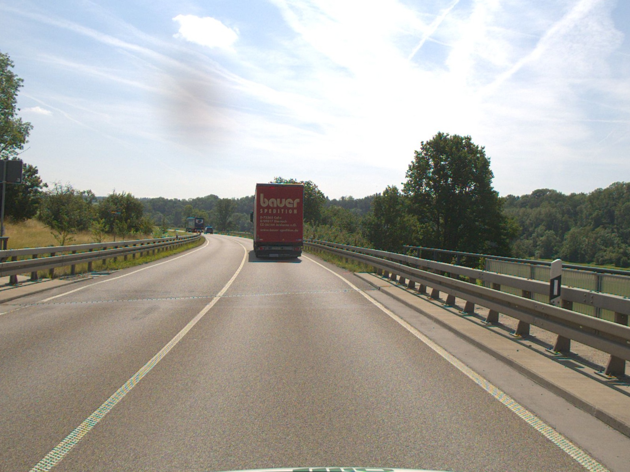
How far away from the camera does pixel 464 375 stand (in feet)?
22.6

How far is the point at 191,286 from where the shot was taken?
17.4 meters

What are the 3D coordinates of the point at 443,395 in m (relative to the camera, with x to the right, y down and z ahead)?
(1.22, 1.45, 6.07)

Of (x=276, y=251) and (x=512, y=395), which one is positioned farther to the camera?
(x=276, y=251)

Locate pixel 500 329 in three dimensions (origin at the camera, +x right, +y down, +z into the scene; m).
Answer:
(2.90, 1.39, 9.99)

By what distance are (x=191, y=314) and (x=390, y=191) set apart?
67375 millimetres

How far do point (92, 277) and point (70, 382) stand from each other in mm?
14231

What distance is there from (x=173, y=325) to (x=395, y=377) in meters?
4.78

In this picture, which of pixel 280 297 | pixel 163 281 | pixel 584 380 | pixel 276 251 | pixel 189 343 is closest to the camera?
pixel 584 380

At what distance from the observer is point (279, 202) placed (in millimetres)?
33373

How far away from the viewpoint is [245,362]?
24.7 feet

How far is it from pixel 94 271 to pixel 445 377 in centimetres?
1825

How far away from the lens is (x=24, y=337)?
904cm

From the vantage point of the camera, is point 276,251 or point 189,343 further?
point 276,251

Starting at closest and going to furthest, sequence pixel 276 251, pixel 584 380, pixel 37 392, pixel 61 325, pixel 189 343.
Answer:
pixel 37 392 < pixel 584 380 < pixel 189 343 < pixel 61 325 < pixel 276 251

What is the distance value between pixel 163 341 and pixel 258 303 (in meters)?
4.98

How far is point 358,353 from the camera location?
8.21m

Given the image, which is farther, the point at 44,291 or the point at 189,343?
the point at 44,291

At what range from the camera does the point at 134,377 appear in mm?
6635

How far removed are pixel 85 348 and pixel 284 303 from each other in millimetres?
6109

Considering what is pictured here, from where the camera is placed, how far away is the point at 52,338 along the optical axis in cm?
896

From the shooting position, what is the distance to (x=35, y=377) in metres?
6.59

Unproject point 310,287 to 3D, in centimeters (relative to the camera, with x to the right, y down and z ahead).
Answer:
(-13, 137, 1769)
